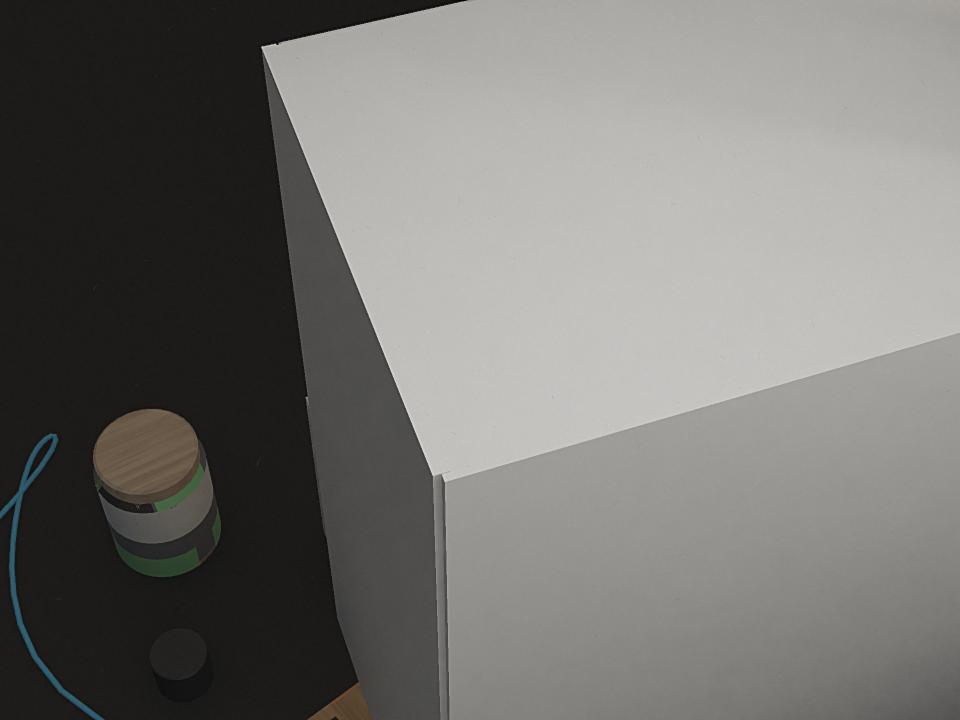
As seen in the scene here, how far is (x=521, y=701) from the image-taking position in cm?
72.8

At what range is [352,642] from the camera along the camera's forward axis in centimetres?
104.9

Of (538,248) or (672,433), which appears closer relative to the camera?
(672,433)

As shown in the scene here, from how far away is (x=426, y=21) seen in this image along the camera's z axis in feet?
2.346

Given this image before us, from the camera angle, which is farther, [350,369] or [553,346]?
[350,369]

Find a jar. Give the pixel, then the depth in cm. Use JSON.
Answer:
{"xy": [156, 492], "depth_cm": 104.7}

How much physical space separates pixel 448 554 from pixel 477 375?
2.73 inches

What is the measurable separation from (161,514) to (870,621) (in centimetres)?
48.6

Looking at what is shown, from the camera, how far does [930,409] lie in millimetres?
647

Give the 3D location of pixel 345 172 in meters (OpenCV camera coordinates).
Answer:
(-0.055, -0.077, 0.657)

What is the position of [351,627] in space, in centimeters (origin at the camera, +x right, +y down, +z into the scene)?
(-8.3, 17.2, 102.7)

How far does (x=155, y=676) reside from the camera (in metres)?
1.056

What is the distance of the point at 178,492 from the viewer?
1060 millimetres

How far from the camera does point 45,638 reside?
1101mm

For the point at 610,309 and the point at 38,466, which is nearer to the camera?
the point at 610,309

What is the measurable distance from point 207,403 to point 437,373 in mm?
660

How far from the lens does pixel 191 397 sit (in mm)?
1227

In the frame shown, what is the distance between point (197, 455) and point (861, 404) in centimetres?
55.8
